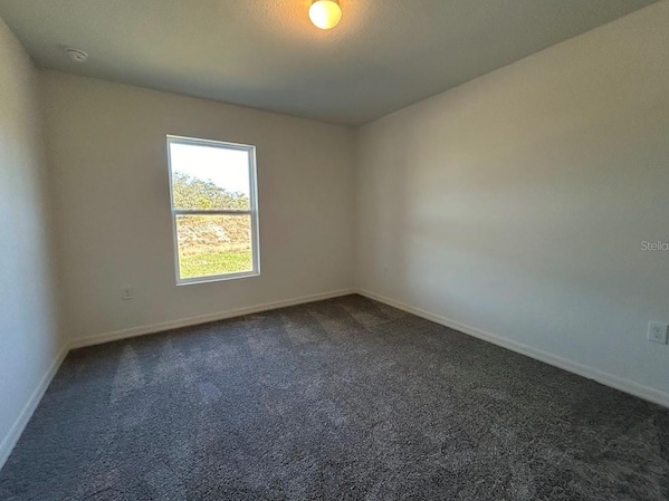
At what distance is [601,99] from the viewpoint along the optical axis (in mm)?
1957

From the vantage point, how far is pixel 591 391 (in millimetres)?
1975

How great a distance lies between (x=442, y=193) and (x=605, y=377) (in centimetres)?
200

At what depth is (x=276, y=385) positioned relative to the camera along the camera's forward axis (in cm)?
213

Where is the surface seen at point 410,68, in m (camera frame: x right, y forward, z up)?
(0.66, 2.50, 1.57)

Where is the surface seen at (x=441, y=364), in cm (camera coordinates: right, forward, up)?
(87, 237, -92)

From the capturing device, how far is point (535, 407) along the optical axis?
1.82m

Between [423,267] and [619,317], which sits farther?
[423,267]

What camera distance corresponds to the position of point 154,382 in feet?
7.17

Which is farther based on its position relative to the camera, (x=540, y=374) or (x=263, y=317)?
(x=263, y=317)

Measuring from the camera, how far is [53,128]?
8.36 feet

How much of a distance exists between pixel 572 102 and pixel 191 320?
3978 millimetres

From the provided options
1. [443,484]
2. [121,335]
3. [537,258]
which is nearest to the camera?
[443,484]

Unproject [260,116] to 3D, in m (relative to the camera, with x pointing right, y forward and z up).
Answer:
(-0.88, 3.50, 1.60)

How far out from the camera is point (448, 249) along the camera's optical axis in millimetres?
3117

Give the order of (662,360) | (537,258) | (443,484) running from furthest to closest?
(537,258) → (662,360) → (443,484)

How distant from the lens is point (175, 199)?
10.3ft

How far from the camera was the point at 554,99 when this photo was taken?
2.19 metres

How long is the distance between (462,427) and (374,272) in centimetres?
259

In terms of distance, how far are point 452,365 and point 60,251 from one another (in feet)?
11.5

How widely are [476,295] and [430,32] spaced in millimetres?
2257

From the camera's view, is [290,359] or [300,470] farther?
[290,359]

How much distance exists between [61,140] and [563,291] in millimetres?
4359
